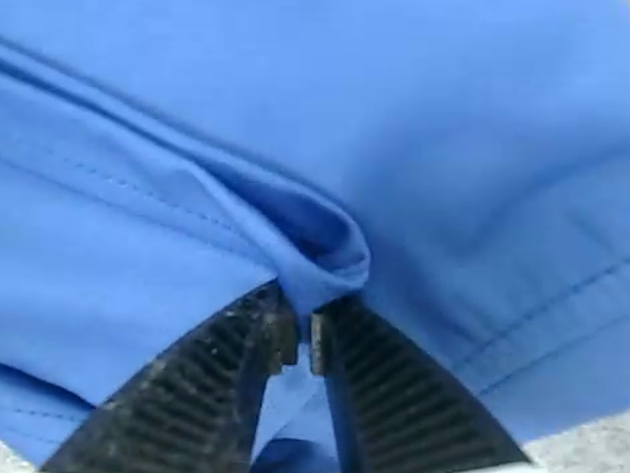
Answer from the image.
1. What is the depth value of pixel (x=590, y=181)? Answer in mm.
Roughly 109 mm
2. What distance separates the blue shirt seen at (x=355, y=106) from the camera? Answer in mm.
Roughly 105 mm
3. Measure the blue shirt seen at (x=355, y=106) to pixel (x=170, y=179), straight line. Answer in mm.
Roughly 39 mm
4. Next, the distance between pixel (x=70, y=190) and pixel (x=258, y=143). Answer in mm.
Roughly 42 mm
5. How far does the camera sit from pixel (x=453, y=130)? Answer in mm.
Roughly 105 mm
